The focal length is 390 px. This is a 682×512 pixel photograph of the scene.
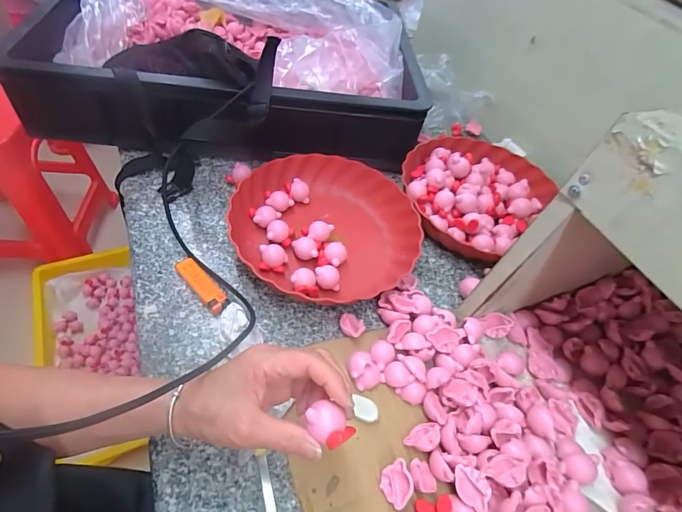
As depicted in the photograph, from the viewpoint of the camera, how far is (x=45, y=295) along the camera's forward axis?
1123 millimetres

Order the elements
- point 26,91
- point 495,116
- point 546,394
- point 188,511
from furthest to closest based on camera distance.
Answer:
1. point 495,116
2. point 26,91
3. point 546,394
4. point 188,511

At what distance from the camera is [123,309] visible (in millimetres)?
1183

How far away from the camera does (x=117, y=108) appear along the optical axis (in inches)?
20.91

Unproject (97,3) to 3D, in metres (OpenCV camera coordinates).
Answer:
(-0.417, -0.431, 0.634)

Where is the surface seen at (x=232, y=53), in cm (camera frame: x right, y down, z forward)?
(-15.1, -28.1, 52.7)

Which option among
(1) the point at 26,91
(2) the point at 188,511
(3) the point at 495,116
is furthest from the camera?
(3) the point at 495,116

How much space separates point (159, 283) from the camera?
454mm

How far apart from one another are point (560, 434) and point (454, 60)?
0.711 meters

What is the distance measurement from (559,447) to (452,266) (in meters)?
0.239

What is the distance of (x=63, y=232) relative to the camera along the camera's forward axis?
1167 millimetres

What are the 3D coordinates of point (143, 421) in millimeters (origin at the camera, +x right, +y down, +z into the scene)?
(-153, 128, 292)

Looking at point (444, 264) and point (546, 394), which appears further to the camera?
point (444, 264)

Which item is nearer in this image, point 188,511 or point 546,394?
point 188,511

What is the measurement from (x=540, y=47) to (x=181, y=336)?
27.12 inches

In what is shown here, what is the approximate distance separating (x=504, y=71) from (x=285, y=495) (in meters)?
0.726

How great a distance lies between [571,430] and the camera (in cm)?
41.0

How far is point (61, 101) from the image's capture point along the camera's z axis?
0.514 metres

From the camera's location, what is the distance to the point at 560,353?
46.7cm

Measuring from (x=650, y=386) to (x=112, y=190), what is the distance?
165.6 cm

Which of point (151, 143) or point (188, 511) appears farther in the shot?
point (151, 143)

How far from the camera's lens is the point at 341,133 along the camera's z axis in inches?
23.25

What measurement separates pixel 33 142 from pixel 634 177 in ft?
4.295
